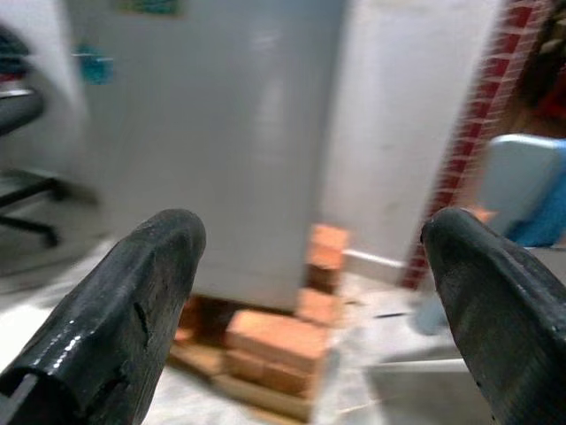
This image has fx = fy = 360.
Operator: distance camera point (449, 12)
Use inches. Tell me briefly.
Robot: The depth of point (449, 12) is 31.7 inches.
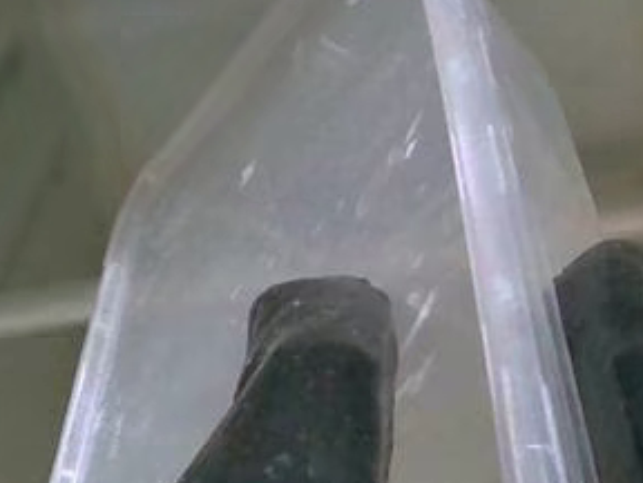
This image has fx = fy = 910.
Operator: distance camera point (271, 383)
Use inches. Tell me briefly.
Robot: The depth of point (271, 383) is 2.8 inches.
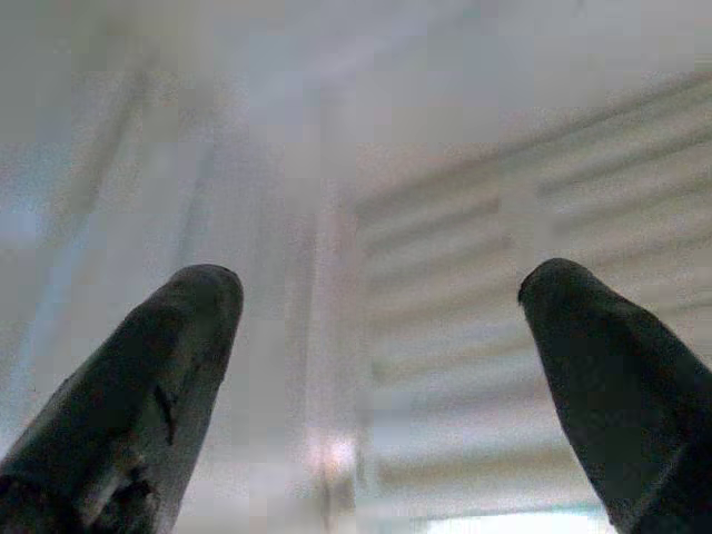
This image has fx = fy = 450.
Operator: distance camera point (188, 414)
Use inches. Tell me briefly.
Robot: The depth of point (188, 414) is 2.8 inches.
